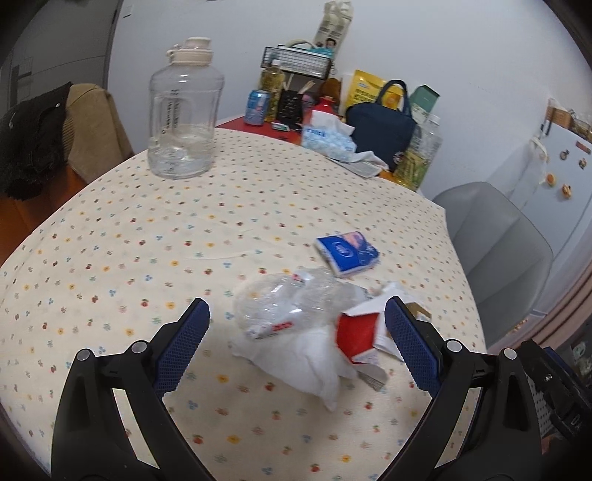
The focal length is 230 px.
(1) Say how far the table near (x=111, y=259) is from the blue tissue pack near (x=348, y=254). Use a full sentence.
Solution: The distance from the table near (x=111, y=259) to the blue tissue pack near (x=348, y=254) is 27.2 centimetres.
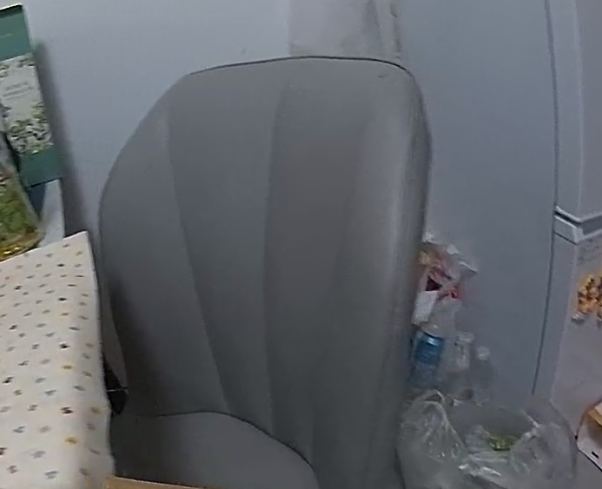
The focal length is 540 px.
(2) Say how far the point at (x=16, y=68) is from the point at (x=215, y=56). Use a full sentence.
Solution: The distance from the point at (x=16, y=68) to the point at (x=215, y=56) is 39.7 centimetres.
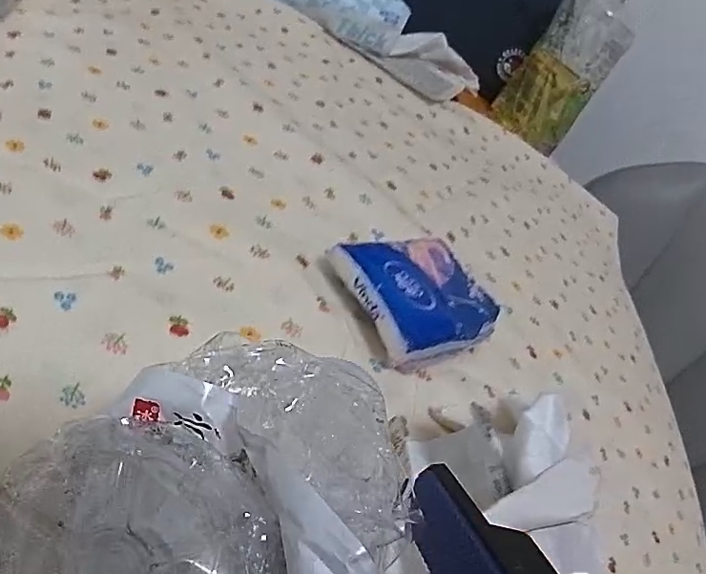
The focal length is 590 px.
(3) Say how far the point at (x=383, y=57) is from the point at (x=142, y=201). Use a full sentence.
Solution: The distance from the point at (x=383, y=57) to the point at (x=142, y=201) is 40.0 centimetres.
